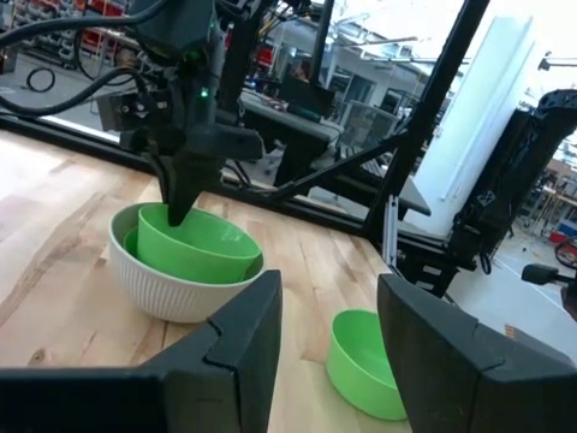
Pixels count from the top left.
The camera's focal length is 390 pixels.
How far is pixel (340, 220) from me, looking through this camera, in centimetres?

About 84 centimetres.

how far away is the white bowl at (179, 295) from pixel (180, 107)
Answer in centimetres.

About 16 centimetres.

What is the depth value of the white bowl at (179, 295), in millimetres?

About 324 millimetres.

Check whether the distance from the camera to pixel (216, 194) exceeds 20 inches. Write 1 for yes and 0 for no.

1

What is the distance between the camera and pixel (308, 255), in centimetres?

About 65 centimetres.

